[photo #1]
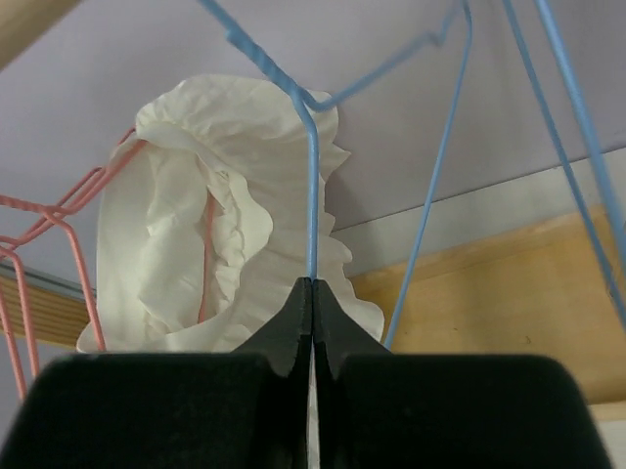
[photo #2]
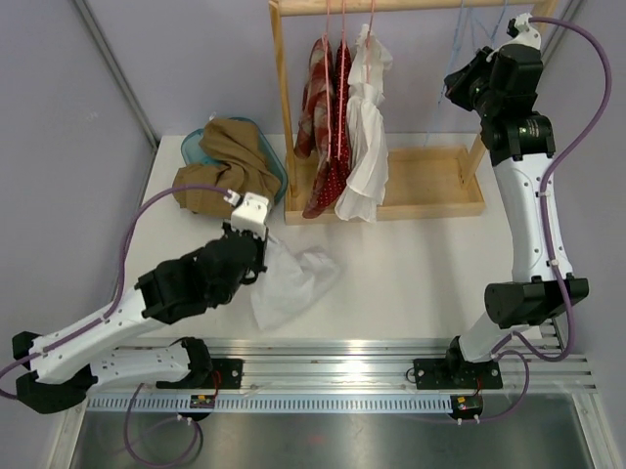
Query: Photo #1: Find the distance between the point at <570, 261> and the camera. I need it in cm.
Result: 50.0 cm.
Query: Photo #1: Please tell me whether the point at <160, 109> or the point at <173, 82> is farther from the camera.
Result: The point at <173, 82>.
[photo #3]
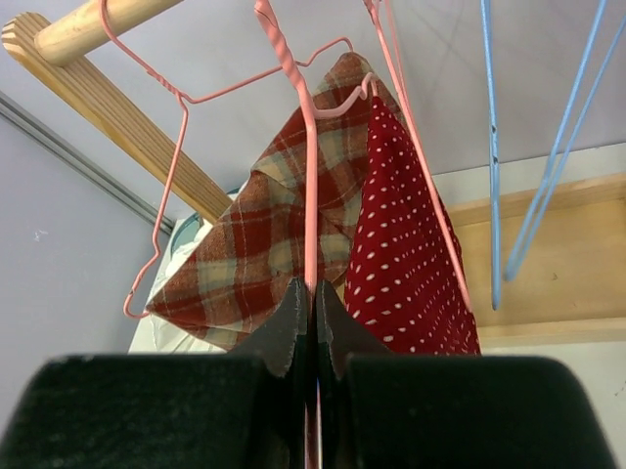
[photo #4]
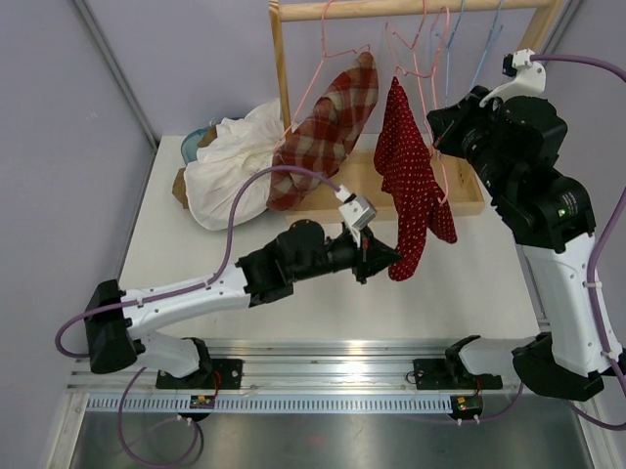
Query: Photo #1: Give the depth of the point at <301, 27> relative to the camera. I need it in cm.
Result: 37.2 cm.
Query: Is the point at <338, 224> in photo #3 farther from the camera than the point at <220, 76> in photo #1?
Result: Yes.
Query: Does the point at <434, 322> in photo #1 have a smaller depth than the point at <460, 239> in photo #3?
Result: Yes.
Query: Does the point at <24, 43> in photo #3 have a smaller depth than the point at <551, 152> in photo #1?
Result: Yes.
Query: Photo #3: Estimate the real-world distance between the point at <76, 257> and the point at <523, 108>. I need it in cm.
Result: 93.6 cm.
